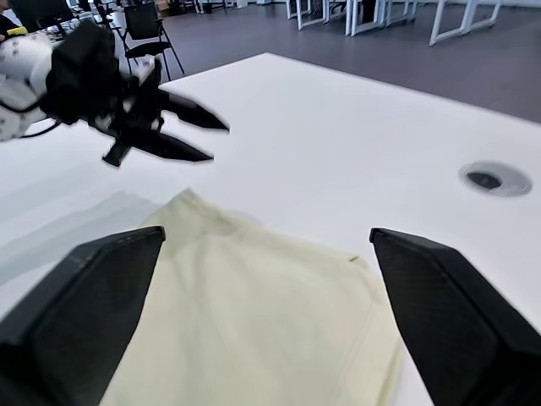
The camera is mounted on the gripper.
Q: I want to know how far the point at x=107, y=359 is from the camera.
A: The point at x=107, y=359 sits about 6.3 cm away.
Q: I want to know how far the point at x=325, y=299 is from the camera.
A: The point at x=325, y=299 sits about 19.4 cm away.
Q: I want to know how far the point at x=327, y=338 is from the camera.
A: The point at x=327, y=338 sits about 17.4 cm away.
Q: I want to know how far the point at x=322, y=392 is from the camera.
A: The point at x=322, y=392 sits about 15.3 cm away.
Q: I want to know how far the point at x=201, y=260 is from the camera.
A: The point at x=201, y=260 sits about 23.3 cm away.
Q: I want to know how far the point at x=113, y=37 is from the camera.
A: The point at x=113, y=37 sits about 21.0 cm away.
